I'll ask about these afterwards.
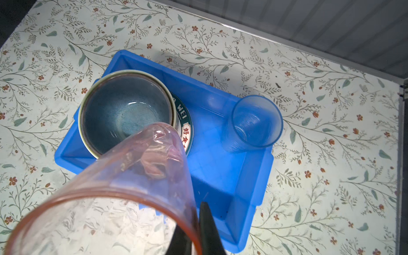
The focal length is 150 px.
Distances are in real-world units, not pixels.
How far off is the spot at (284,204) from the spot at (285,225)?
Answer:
4.3 centimeters
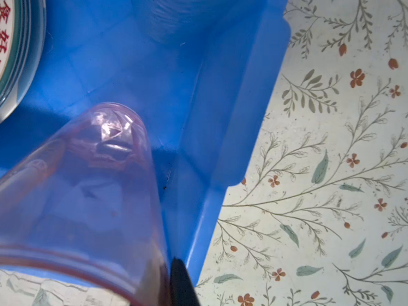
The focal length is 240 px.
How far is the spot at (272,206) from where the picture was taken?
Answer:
26.9 centimeters
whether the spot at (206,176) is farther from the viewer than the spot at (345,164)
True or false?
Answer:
false
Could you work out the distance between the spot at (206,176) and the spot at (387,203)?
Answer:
25.5 centimeters
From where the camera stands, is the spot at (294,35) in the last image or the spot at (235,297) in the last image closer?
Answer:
the spot at (294,35) in the last image
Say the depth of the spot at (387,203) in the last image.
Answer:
30.2 centimeters
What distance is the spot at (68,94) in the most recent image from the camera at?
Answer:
18.8 centimeters
